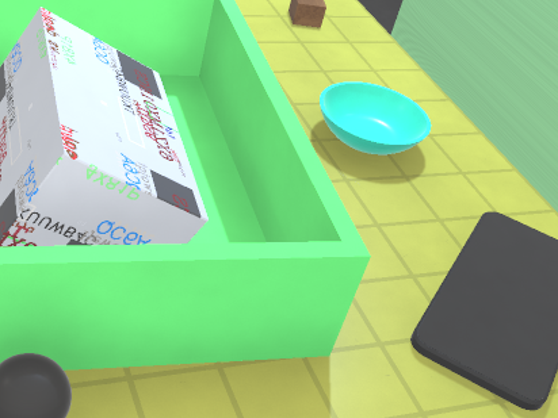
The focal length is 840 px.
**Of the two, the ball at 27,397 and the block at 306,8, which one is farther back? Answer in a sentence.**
The more distant is the block.

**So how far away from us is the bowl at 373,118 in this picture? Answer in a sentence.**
The depth is 26.3 inches.

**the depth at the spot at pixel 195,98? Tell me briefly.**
Close to 25.1 inches.

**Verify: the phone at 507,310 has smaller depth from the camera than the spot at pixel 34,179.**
no

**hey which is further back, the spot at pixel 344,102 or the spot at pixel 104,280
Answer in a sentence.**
The spot at pixel 344,102 sits farther back.

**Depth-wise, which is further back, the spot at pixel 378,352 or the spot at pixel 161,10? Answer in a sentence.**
The farther one is the spot at pixel 161,10.

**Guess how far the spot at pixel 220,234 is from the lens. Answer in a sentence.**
It's about 20.4 inches away.

